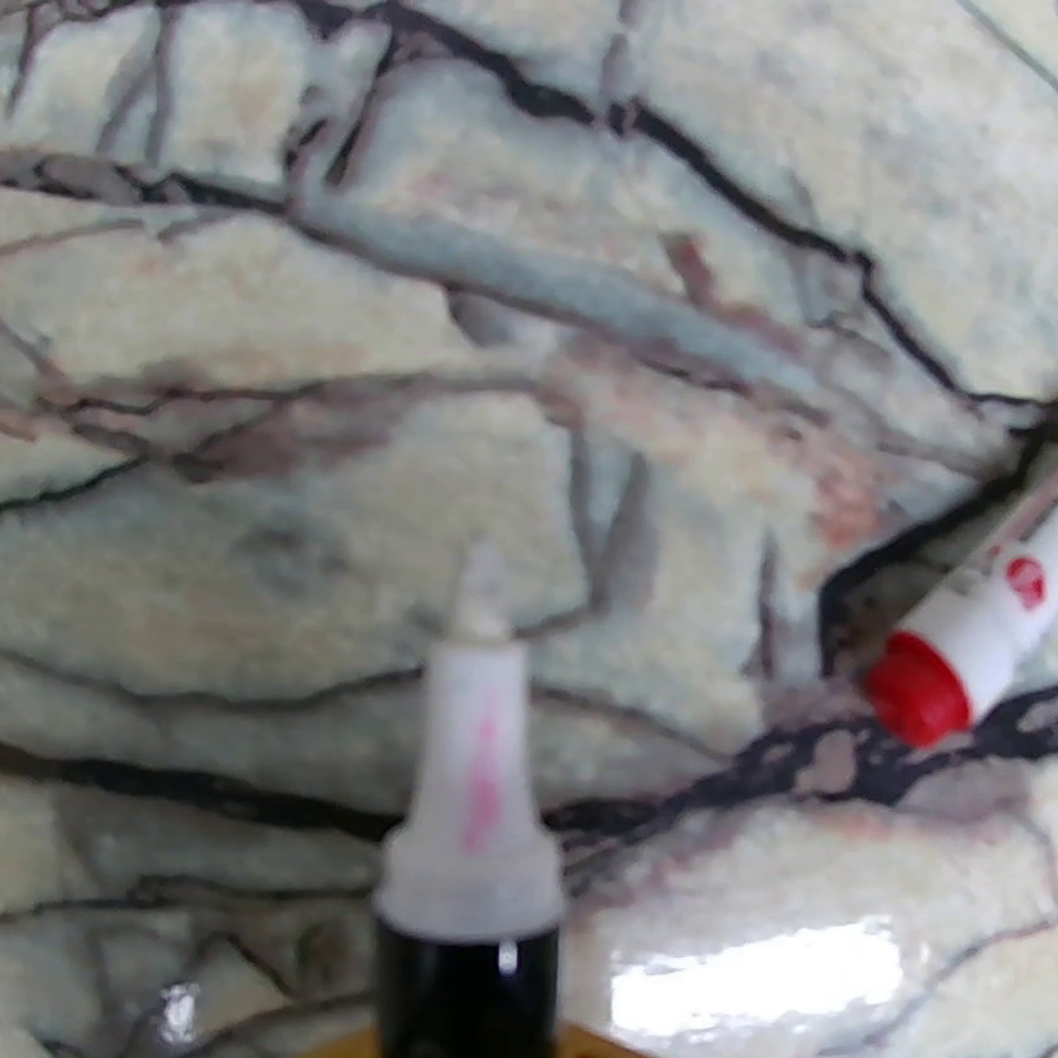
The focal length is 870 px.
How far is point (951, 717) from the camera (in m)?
0.09
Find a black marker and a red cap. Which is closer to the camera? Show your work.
Black marker: pixel (471, 899), depth ≈ 5.6 cm
Red cap: pixel (918, 698), depth ≈ 9.2 cm
Depths: 5.6 < 9.2
Closer to the camera: black marker
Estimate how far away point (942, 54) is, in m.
0.10
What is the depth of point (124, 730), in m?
0.10
